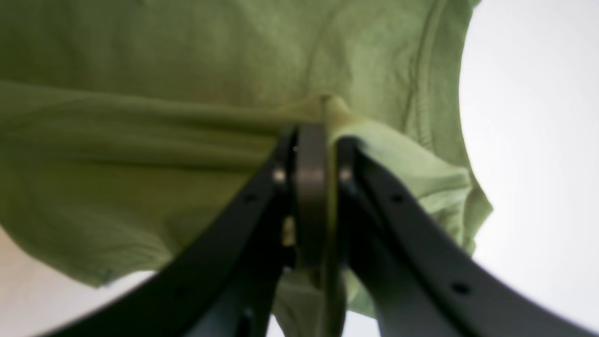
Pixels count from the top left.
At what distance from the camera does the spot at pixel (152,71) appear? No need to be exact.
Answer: I'd estimate 23 cm.
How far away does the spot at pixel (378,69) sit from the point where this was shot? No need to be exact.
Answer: 22 cm from the camera.
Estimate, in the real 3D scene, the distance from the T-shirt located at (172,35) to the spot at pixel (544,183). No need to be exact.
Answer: It comes to 25 cm.
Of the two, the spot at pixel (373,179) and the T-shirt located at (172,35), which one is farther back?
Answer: the T-shirt located at (172,35)
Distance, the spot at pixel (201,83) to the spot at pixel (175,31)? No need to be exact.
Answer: Roughly 4 cm in a straight line.
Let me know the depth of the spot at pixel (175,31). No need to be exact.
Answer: Estimated at 23 cm.
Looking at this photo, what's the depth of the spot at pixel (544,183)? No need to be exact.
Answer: I'd say 20 cm.
